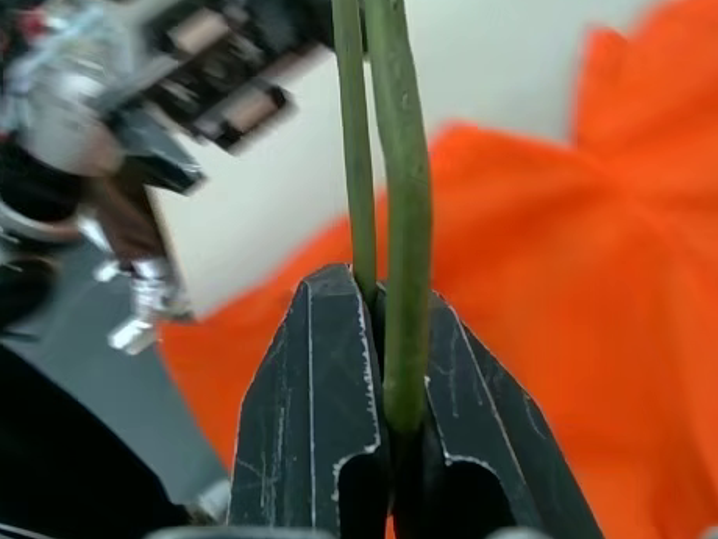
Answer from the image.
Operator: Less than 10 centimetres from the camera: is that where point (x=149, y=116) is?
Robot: No.
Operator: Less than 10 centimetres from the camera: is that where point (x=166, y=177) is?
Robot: No.
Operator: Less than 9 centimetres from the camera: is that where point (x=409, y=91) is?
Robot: Yes.
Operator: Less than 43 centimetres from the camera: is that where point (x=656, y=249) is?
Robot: Yes.
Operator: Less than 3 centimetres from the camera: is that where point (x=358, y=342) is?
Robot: No.
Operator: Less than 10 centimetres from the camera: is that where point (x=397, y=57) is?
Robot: Yes.
